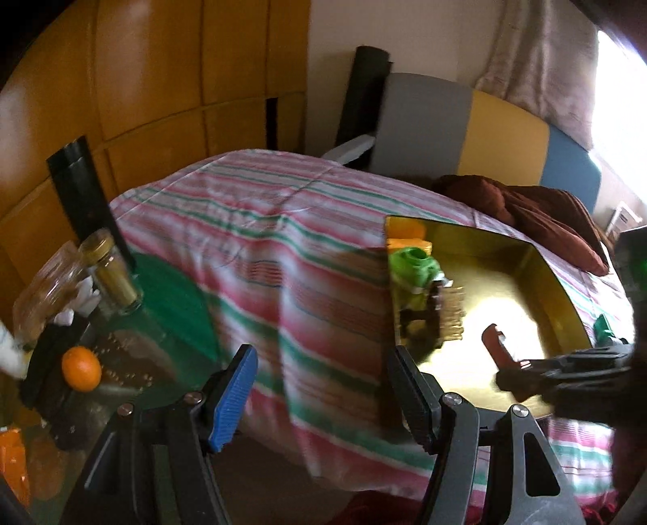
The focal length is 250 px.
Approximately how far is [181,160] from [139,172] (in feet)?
0.574

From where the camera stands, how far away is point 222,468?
0.533 feet

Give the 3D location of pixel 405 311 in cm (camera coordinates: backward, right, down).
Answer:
(-23.7, 8.4, 2.9)

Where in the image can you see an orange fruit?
(81, 368)

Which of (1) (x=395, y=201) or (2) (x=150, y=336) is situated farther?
(1) (x=395, y=201)

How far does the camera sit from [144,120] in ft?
1.533

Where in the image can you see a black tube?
(81,186)

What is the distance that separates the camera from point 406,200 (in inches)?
18.34

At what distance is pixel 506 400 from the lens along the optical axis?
0.186 meters

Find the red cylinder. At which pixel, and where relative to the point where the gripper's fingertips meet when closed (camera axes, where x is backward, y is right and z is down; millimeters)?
(497, 351), offset (-27, 142, 21)

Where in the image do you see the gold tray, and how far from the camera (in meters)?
[526,259], 0.317 meters

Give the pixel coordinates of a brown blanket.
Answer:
(546, 214)

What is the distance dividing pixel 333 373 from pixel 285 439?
0.245ft

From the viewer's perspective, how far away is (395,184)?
521 millimetres

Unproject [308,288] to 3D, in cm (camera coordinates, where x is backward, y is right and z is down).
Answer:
(-29.0, -1.5, 0.6)

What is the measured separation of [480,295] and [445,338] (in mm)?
144

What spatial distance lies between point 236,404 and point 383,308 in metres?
0.216

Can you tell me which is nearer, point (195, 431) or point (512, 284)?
point (195, 431)

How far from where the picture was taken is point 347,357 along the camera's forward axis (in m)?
0.230

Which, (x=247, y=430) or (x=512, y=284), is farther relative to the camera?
(x=512, y=284)

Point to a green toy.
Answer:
(603,323)

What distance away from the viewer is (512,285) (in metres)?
0.307

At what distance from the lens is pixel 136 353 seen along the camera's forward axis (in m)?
0.211
